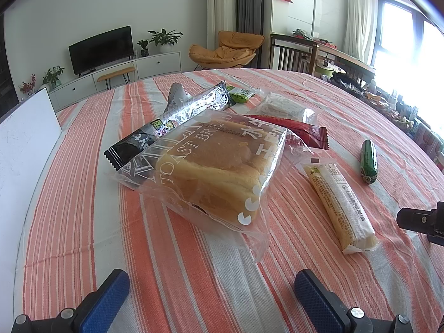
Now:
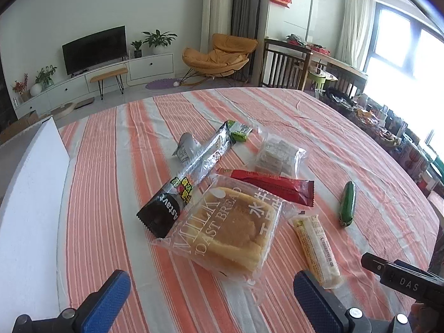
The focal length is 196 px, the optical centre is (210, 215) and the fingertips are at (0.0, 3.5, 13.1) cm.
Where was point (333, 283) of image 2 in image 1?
[368, 244]
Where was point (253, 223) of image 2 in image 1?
[246, 144]
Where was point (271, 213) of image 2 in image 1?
[272, 136]
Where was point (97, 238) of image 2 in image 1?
[67, 195]
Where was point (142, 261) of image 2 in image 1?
[107, 212]
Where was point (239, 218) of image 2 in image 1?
[228, 140]
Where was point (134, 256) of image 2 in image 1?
[100, 208]
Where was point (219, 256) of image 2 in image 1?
[193, 180]
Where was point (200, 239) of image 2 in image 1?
[168, 158]
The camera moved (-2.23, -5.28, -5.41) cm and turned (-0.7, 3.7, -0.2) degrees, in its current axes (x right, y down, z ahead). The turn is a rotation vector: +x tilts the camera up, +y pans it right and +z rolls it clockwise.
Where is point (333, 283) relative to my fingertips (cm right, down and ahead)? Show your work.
Match in image 1: (368, 244)
Lens distortion: too large to triangulate
Estimated depth ≈ 17.2 cm
Right of the camera ≈ 13.3 cm
Down from the camera ≈ 7.3 cm
From the fingertips = (right, down, depth) - fingertips = (13.3, 7.3, 17.2) - (0.0, 3.5, 13.1) = (13.3, 3.8, 4.1) cm
Would closing now pinch that exact spot? no
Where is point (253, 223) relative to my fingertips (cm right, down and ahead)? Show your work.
Match in image 1: (246, 144)
Lens distortion: small
Corrected for the turn = (246, 144) rotated by (0.7, -3.7, 0.2) degrees = (233, 142)
Shift in y = 142 - 223 = -81 px
Pixels from centre = 142 - 215 = -73 px
Depth = (focal length × move down - pixels from centre × move ahead) / shift = (196 × (-5.28) - (-73) × (-5.41)) / (-81) = (-1034.88 - 394.93) / (-81) = -1429.81 / (-81) = 17.7 cm
Right of the camera = (x - centre x) × depth / focal length = (253 - 210) × 17.7 / 196 = 3.9 cm
Down from the camera = (y - centre y) × depth / focal length = (223 - 215) × 17.7 / 196 = 0.7 cm
From the fingertips = (right, down, depth) - fingertips = (3.9, 0.7, 17.7) - (0.0, 3.5, 13.1) = (3.9, -2.8, 4.6) cm
Would closing now pinch that exact spot? no
